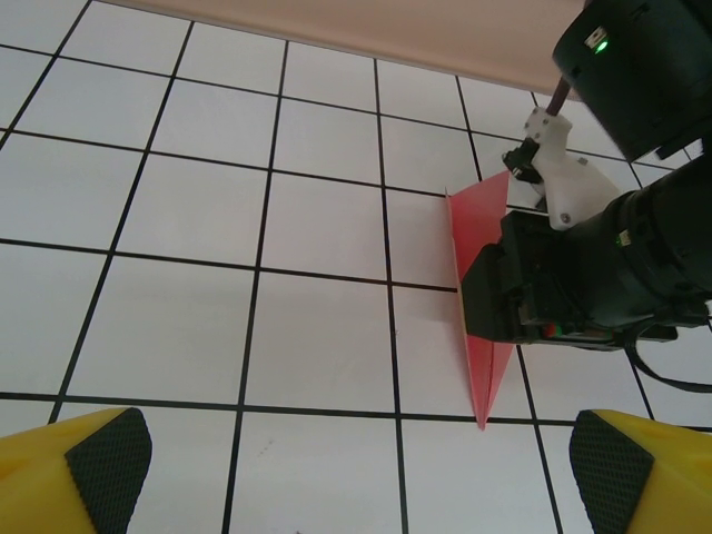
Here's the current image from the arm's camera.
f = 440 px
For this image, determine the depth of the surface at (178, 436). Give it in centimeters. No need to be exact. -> around 25 cm
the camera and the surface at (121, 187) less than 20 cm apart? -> no
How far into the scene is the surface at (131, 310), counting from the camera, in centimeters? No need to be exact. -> around 28 cm
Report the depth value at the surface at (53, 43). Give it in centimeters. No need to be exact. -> around 40 cm
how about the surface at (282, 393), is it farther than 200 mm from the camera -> yes
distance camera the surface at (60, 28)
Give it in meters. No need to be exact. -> around 0.41 m
